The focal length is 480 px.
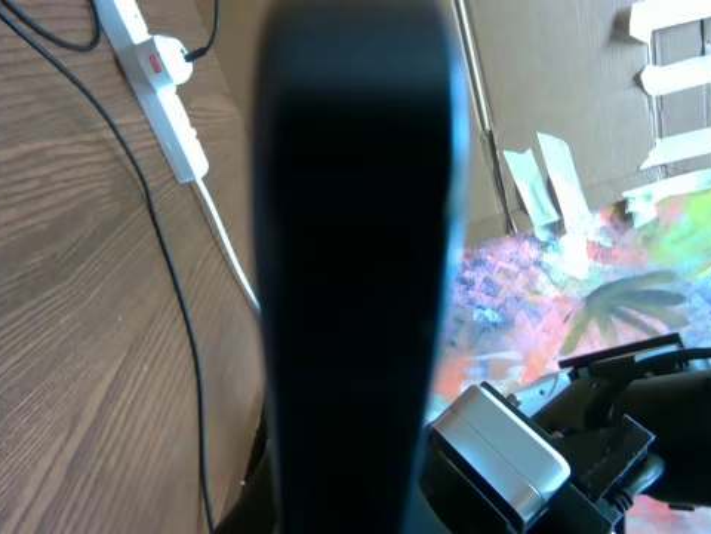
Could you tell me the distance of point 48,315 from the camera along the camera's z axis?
0.302 m

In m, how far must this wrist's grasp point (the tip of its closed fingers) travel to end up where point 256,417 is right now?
0.513

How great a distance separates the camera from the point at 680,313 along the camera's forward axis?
110.5cm

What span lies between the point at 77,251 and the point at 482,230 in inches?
32.52

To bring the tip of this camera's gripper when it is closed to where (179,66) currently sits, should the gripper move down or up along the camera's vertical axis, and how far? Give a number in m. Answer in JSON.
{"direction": "up", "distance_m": 0.248}

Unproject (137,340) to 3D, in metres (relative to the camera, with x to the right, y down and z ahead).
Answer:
(-0.179, 0.060, 0.387)

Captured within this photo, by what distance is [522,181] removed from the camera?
979 mm

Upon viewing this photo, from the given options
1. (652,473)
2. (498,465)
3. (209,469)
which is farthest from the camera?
(209,469)

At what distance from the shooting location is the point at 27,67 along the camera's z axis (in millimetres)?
350

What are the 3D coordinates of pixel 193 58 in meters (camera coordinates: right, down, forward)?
(-0.179, -0.229, 0.523)

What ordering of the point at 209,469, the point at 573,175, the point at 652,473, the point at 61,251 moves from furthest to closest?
the point at 573,175
the point at 209,469
the point at 61,251
the point at 652,473

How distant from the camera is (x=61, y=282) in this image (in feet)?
1.055

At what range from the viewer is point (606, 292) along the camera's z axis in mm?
1083

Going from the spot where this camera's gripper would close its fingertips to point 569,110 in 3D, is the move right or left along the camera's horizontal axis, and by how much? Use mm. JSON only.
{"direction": "right", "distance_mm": 409}

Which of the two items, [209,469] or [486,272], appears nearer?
[209,469]

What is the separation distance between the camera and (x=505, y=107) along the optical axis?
0.920 meters

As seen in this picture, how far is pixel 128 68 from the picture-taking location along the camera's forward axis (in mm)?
493

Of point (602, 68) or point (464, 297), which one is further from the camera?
point (464, 297)

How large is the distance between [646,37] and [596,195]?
292 millimetres

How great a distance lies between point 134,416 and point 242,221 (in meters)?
0.406

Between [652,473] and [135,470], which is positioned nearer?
[652,473]

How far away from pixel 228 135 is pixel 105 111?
35.8 centimetres

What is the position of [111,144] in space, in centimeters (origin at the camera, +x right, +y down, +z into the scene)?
(-22.5, -11.3, 43.5)

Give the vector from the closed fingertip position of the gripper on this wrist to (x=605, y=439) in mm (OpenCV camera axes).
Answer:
(119, 46, 128)

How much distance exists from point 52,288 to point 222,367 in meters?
0.239

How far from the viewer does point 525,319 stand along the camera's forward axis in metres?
1.111

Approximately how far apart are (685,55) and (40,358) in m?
1.087
